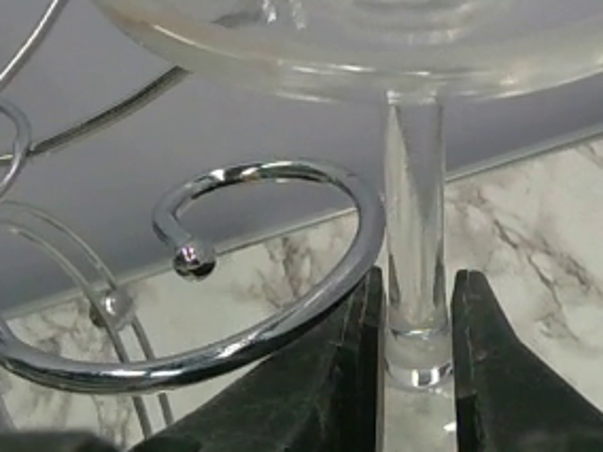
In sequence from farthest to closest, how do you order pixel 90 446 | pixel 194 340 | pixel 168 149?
pixel 168 149, pixel 194 340, pixel 90 446

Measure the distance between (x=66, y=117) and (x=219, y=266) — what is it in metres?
0.143

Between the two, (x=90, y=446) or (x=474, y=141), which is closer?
(x=90, y=446)

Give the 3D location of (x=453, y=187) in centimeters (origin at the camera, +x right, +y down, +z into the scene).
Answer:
(11.1, -2.8, 60.2)

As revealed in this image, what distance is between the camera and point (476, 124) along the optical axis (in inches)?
24.91

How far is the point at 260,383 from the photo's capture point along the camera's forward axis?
0.096 meters

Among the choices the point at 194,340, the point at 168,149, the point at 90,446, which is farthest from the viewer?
the point at 168,149

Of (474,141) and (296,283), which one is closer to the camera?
(296,283)

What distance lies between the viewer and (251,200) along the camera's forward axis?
0.642m

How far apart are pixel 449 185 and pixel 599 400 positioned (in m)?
0.207

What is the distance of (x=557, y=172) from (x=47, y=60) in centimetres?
35.0

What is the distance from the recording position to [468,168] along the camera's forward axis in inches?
24.84

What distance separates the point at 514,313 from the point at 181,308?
227 millimetres

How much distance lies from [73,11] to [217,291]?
204 mm

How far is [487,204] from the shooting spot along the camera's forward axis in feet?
1.915

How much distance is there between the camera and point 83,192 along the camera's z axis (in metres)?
0.623

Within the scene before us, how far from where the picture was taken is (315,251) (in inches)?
23.50

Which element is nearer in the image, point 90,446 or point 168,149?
point 90,446

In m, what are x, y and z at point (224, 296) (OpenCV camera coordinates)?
(-0.051, 0.047, 0.591)

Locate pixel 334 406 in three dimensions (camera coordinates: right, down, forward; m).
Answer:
(0.004, 0.019, 0.088)

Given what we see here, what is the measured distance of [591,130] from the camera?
2.071ft

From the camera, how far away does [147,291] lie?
2.009 feet

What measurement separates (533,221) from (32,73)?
0.341 metres
